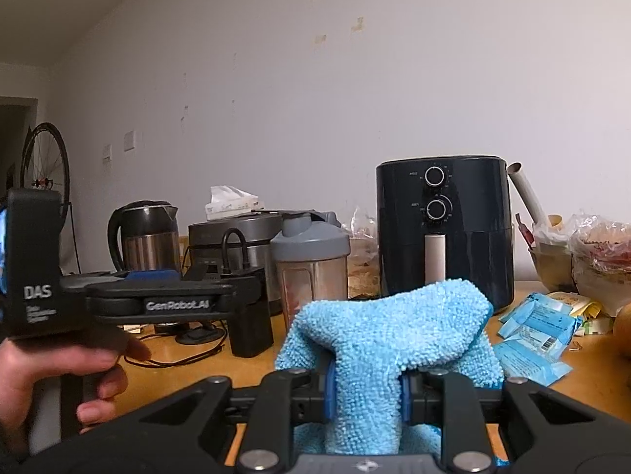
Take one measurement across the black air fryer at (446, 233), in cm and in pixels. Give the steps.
Physical span ≈ 25.1 cm
Edges: (378, 236), (511, 231)
Span in pixels = √((511 − 378)² + (236 − 231)²) = 133 px
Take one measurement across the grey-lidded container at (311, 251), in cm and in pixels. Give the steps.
Physical span ≈ 8.1 cm
Edges: (278, 272), (346, 259)
Span in pixels = √((346 − 278)² + (272 − 259)²) = 69 px
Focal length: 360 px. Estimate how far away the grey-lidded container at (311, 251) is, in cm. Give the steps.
Depth = focal length × physical span / span in pixels = 360 × 8.1 / 69 = 42.3 cm
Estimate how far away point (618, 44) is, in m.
0.770
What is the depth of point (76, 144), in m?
1.615
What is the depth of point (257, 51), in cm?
115.1
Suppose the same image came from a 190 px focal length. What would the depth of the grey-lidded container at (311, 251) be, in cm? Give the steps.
Depth = focal length × physical span / span in pixels = 190 × 8.1 / 69 = 22.3 cm
